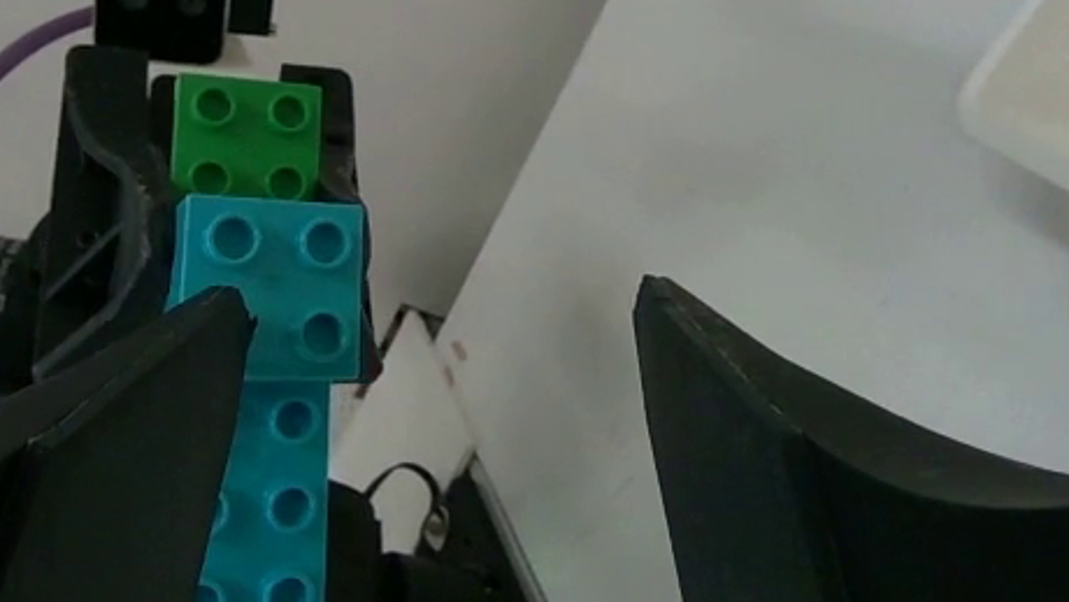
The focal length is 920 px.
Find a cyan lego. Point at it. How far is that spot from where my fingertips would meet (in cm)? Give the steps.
Where the fingertips would meet: at (439, 300), depth ≈ 14.9 cm
Cyan lego: at (289, 254), depth ≈ 17.0 cm
Forward = object depth - fingertip depth = 17.0 - 14.9 = 2.1 cm
Right of the fingertips ≈ -2.9 cm
Down from the fingertips ≈ -0.6 cm
Distance = √(forward² + right² + down²) = √(2.1² + (-2.9)² + (-0.6)²) = 3.6 cm
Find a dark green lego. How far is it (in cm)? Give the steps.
Position in the image: (247, 138)
Opposite edges: (175, 132), (319, 141)
Apparent size = √((319 - 175)² + (141 - 132)²) = 144 px
Real size ≈ 3.0 cm
Depth = focal length × real size / apparent size = 920 × 3.0 / 144 = 19.2 cm
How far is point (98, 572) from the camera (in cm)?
9.1
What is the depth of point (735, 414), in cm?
9.4
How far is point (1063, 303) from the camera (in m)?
0.28
